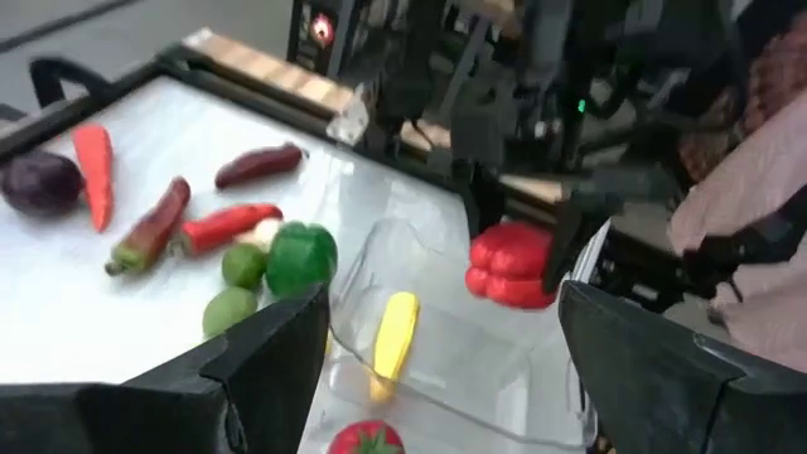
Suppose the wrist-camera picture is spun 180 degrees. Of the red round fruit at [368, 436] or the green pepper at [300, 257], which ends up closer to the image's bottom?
the green pepper
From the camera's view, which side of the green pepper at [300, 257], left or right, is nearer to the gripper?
right
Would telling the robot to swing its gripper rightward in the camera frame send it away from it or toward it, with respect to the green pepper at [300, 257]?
away from it
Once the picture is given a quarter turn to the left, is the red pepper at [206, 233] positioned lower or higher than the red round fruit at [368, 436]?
lower
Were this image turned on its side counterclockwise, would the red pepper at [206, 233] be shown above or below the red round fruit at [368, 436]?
below
